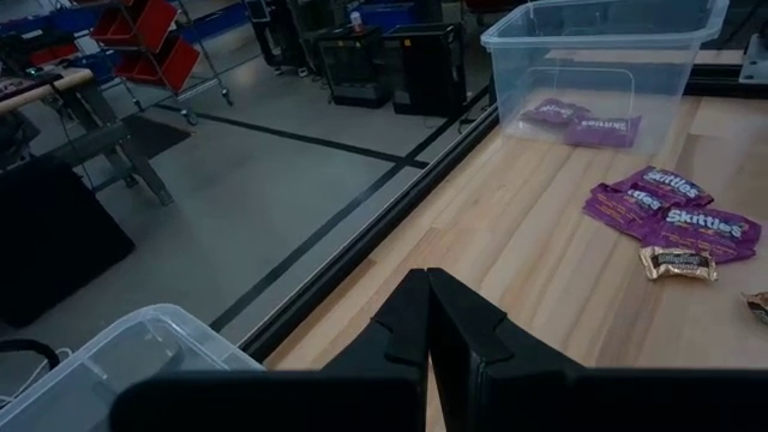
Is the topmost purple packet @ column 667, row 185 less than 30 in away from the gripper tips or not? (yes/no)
yes
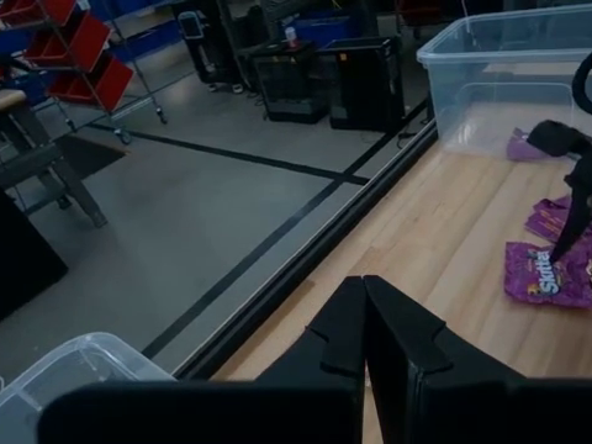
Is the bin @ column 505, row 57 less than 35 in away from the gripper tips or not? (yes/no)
yes
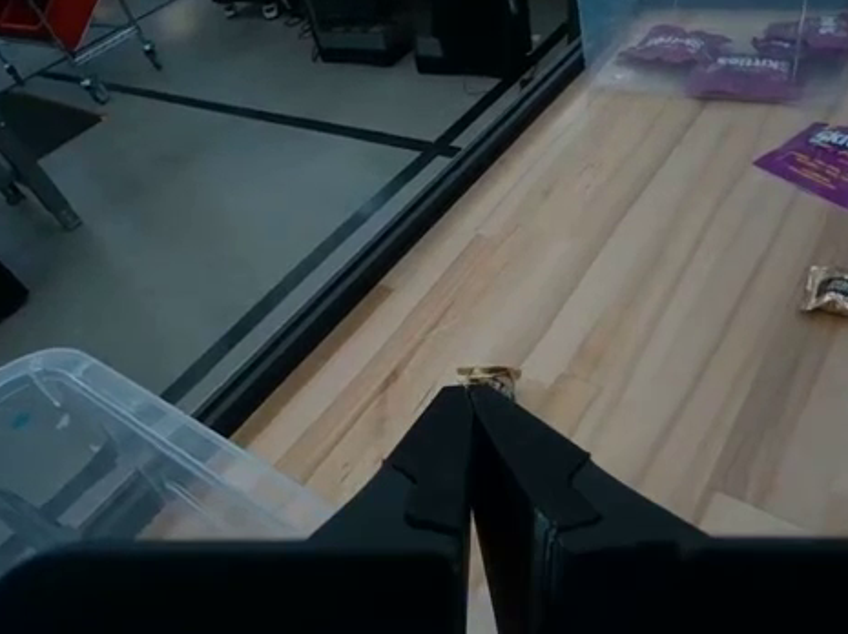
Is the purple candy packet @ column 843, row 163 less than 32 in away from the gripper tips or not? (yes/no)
yes
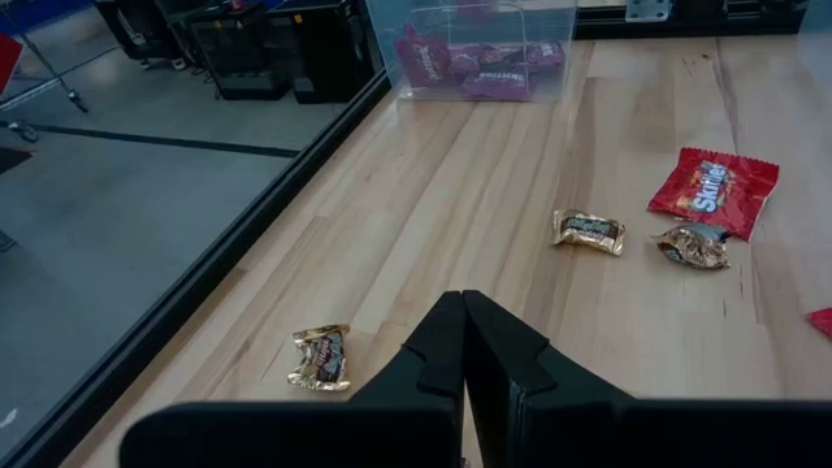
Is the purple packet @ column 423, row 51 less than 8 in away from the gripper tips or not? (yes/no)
no
